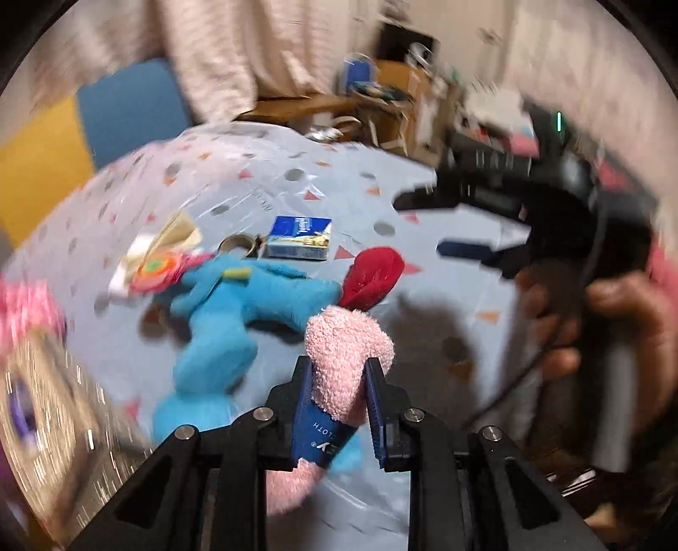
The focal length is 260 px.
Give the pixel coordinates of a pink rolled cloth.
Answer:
(343,335)

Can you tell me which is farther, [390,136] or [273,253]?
[390,136]

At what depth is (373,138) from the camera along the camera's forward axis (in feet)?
4.779

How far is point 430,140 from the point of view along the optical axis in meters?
1.988

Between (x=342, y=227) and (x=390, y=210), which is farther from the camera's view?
(x=390, y=210)

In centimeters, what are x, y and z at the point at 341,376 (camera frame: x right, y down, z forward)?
(0.2, 3.6, 11.1)

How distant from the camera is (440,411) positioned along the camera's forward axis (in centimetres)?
19.5

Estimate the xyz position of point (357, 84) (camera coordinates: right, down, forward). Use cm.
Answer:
(14.0, -135.9, 127.6)

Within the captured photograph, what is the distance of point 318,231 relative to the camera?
297 millimetres

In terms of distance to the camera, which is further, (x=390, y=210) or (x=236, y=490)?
(x=390, y=210)

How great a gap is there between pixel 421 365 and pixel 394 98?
1613mm

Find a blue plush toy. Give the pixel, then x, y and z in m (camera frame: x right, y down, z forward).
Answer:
[225,322], at (-0.080, 0.020, 0.176)

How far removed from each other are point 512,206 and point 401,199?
0.082 m

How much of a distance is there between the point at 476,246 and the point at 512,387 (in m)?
0.146

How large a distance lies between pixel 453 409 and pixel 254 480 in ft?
0.652

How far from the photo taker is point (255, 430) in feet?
0.222

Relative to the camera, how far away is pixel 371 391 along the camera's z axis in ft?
0.304

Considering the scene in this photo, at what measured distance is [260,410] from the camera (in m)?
0.076

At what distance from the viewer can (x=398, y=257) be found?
0.268 m
